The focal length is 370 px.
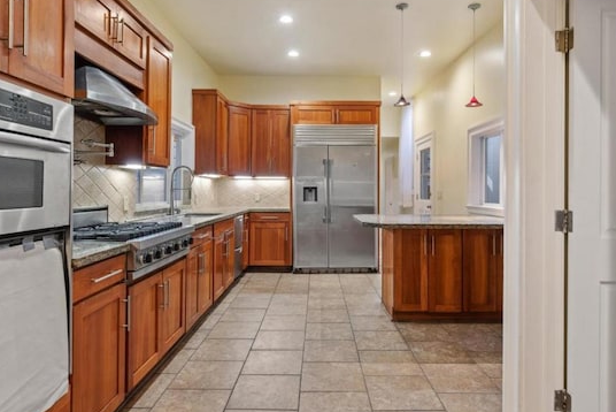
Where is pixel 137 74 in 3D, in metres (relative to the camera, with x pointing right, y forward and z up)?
(-1.22, 2.66, 0.95)

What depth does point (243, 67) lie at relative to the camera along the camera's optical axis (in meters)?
5.52

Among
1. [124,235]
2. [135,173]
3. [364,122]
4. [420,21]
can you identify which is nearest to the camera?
[124,235]

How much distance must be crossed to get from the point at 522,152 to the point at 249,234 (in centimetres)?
437

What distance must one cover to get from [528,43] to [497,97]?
8.95 feet

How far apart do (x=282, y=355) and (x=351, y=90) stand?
4.34m

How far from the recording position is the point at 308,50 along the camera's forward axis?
4.78m

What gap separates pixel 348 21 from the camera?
397 centimetres

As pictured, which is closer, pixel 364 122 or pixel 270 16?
pixel 270 16

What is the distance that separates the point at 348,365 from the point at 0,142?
228cm

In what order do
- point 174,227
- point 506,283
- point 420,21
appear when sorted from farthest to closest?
point 420,21, point 174,227, point 506,283

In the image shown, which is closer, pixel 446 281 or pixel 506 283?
pixel 506 283

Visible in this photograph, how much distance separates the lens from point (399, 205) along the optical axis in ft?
29.4

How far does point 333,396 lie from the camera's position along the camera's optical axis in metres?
2.21

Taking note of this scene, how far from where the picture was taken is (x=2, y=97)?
119 cm

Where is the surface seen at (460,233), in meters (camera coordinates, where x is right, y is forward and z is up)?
(1.39, 3.34, -0.24)

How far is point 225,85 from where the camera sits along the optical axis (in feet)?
19.4

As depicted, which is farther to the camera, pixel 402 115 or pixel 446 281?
pixel 402 115

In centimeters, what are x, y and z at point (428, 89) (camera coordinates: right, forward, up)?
(213, 642, 207)

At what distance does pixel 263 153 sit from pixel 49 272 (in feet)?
14.2

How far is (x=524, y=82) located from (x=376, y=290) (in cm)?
337

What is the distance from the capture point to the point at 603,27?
1.42 m

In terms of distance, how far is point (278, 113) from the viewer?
556cm
